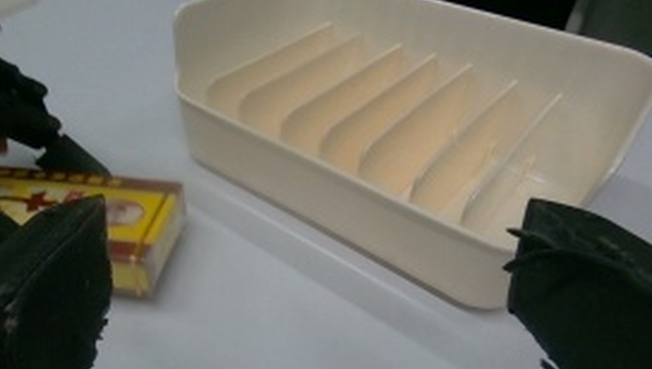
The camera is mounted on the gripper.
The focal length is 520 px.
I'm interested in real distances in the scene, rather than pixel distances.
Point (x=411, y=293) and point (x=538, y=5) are 174.9 centimeters apart.
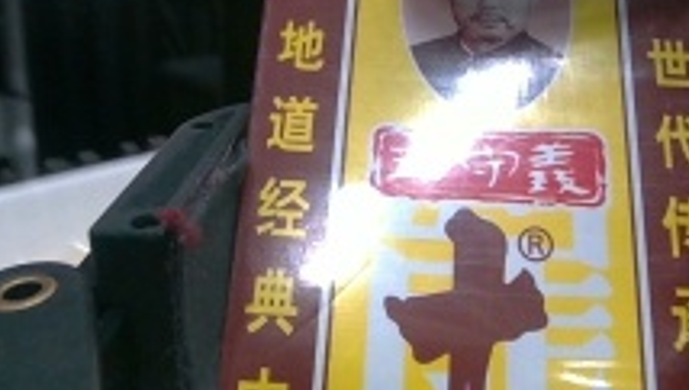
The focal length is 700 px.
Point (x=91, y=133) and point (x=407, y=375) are 254.9 centimeters apart.
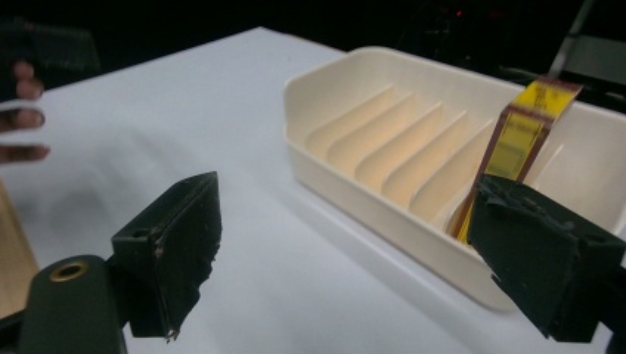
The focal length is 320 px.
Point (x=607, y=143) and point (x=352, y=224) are 19.2 centimeters apart.
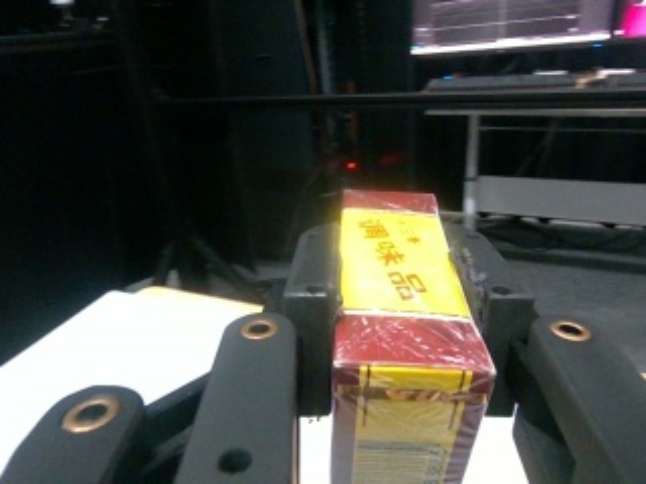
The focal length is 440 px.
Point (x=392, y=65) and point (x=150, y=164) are 101.1 centimeters apart.
